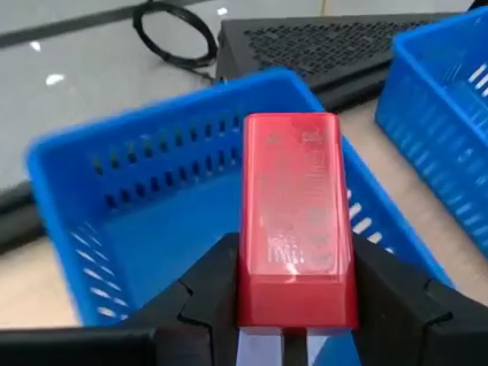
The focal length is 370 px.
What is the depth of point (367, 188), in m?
0.146
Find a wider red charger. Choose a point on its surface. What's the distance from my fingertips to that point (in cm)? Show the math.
Where the fingertips would meet: at (287, 245), depth ≈ 11.0 cm
Wider red charger: at (297, 268), depth ≈ 8.0 cm
Forward = object depth − fingertip depth = 8.0 − 11.0 = -3.0 cm
Right of the fingertips ≈ 0.0 cm
Down from the fingertips ≈ 0.0 cm
Total distance = √(forward² + right² + down²) = √((-3.0)² + 0.0² + 0.0²) = 3.0 cm
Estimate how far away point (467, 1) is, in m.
1.915
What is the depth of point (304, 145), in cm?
9.3
